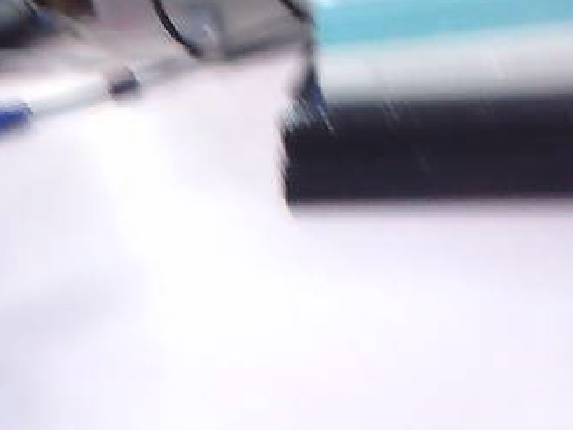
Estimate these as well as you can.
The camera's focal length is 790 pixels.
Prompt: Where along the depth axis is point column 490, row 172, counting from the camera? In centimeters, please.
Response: It's roughly 38.4cm from the lens.

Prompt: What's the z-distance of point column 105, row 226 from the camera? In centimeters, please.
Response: About 43.8cm from the camera.

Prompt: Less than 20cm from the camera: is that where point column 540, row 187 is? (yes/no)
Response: no

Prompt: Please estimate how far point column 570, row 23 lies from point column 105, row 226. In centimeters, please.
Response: Close to 25.7cm.

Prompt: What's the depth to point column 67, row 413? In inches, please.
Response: It's roughly 12.4in from the lens.

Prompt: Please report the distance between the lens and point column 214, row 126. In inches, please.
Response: Maybe 20.7in.

